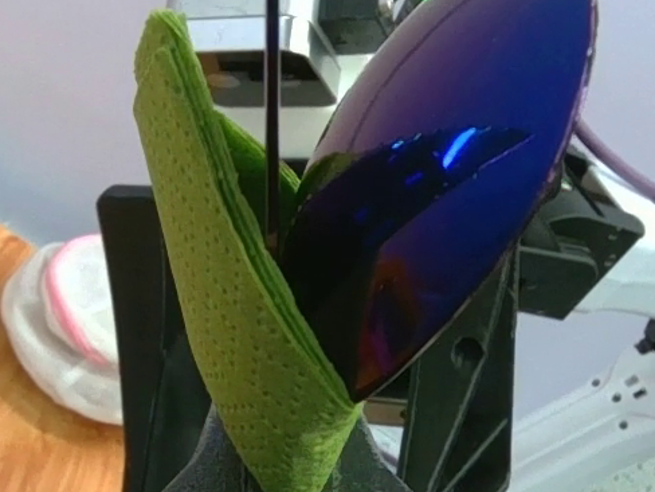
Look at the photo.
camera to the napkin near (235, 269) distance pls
Roughly 9.4 cm.
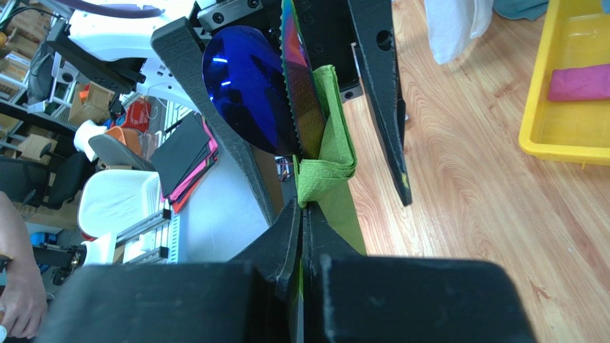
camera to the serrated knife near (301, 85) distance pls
Roughly 12.3 cm.
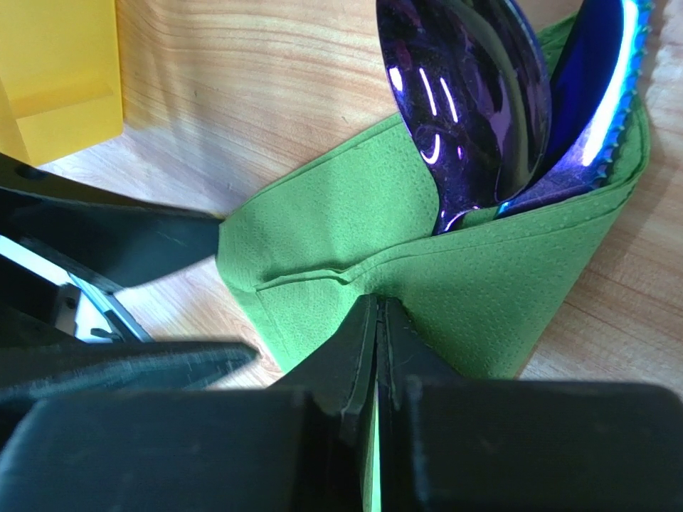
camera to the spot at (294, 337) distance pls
Roughly 20.5 cm.
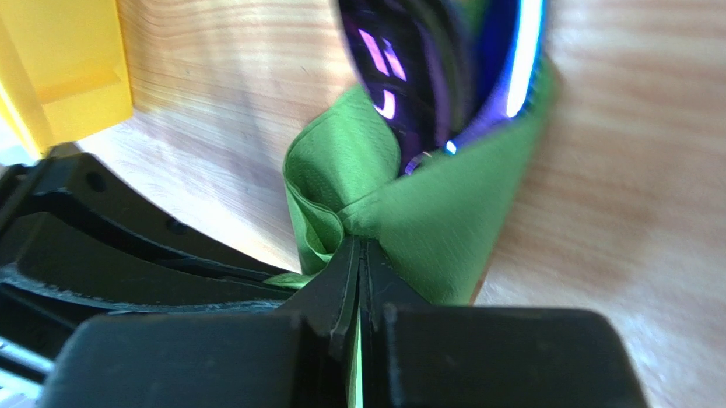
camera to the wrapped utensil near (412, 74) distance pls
Roughly 9.6 cm.
